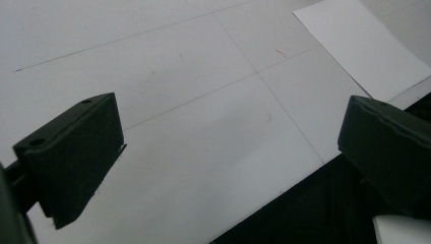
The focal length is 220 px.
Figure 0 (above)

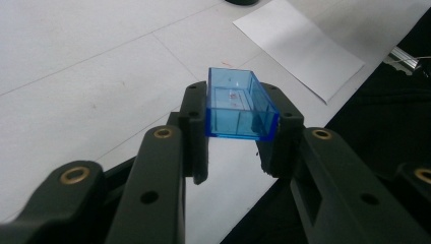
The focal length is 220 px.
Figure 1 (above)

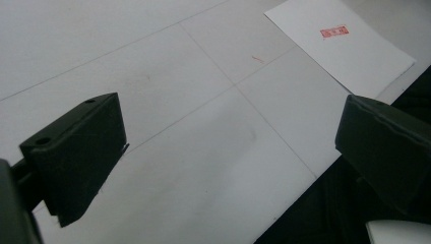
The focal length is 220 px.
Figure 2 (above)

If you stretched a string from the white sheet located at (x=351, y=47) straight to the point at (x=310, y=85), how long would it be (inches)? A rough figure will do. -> About 3 in apart.
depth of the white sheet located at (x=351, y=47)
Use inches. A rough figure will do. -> I'd say 10 in.
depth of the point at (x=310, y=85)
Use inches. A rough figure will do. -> I'd estimate 9 in.
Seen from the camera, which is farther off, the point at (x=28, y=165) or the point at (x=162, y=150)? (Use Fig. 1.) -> The point at (x=28, y=165) is more distant.
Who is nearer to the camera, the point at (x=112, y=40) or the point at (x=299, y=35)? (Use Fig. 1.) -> It's the point at (x=112, y=40).
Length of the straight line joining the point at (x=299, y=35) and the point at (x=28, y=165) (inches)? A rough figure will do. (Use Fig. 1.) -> Roughly 12 in in a straight line.
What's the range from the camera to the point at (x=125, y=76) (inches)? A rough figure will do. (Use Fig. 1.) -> 8 in, roughly.
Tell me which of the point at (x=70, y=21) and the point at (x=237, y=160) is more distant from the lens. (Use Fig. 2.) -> The point at (x=70, y=21) lies farther out.
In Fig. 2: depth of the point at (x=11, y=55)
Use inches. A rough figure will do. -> Estimated at 7 in.
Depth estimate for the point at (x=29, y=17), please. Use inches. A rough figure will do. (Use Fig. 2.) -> 8 in from the camera.
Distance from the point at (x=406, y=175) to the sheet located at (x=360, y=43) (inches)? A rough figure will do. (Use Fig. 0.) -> Looks like 10 in.
